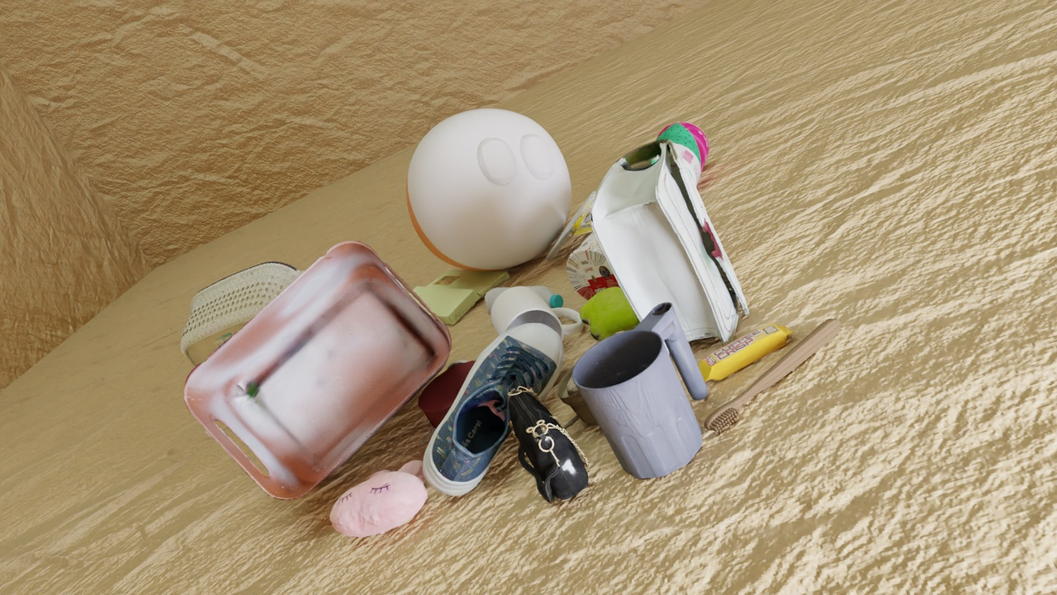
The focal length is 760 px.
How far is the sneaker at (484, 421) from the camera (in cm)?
79.8
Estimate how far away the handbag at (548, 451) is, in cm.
70.6
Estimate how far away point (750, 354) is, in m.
0.725
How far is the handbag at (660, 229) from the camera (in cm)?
78.9
